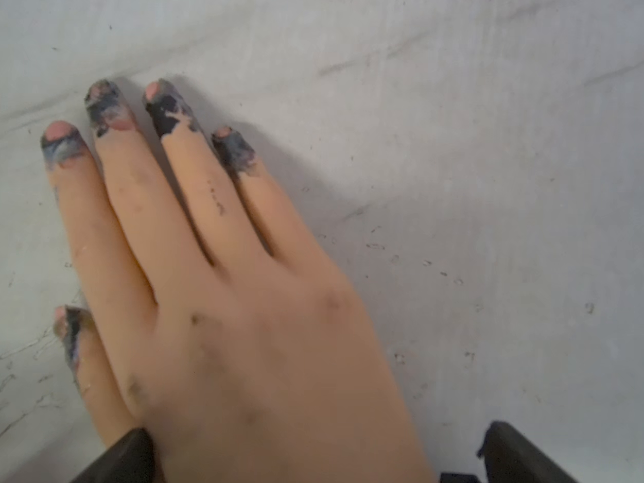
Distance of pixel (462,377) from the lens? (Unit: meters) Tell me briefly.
Pixel (462,377) is at a depth of 0.124 meters.

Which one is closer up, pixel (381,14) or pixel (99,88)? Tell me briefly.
Comparing pixel (381,14) and pixel (99,88), the smaller distance from the camera belongs to pixel (99,88).

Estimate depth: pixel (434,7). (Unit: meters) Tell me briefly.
Pixel (434,7) sits 0.139 meters from the camera.

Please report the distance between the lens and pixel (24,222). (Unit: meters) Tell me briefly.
From the viewpoint of this photo, pixel (24,222) is 0.120 meters away.

